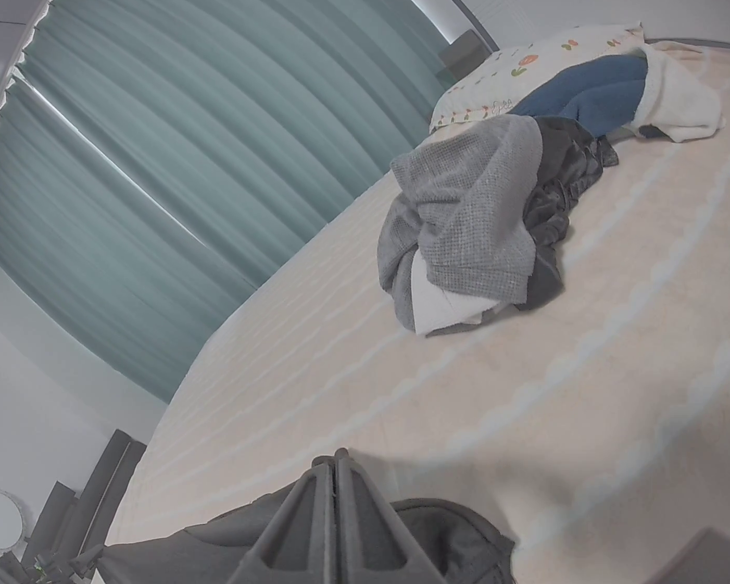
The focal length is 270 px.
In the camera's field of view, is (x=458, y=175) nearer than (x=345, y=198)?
Yes

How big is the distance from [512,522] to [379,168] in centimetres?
148.9

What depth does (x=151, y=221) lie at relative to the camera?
131.2cm

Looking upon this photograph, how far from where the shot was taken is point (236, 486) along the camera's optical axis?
280mm

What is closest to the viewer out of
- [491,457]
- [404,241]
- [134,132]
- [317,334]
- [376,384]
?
[491,457]

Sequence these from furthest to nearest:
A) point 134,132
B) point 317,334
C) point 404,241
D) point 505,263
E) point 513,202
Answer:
point 134,132, point 317,334, point 404,241, point 513,202, point 505,263

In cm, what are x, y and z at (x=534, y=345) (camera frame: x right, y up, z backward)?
(13.2, -3.7, -19.1)

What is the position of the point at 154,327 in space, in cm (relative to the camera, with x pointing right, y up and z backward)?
(-156.7, -23.0, -163.2)

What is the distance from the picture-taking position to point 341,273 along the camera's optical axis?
1.894 ft

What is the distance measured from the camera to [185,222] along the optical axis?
1351mm

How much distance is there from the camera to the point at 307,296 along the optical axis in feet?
2.063

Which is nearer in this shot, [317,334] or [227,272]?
[317,334]

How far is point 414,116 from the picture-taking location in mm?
1301

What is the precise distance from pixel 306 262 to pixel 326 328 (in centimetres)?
53.1

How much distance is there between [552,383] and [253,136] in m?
1.525

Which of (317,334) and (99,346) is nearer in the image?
(317,334)

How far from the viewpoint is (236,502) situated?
0.254m

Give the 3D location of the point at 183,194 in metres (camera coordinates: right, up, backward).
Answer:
(-0.997, 0.582, -1.277)

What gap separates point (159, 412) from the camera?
187.3cm

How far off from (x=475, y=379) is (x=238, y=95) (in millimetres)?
1561

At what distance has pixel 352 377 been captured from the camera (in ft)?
0.999

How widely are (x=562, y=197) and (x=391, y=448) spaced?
300 millimetres

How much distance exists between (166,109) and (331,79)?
0.863 metres
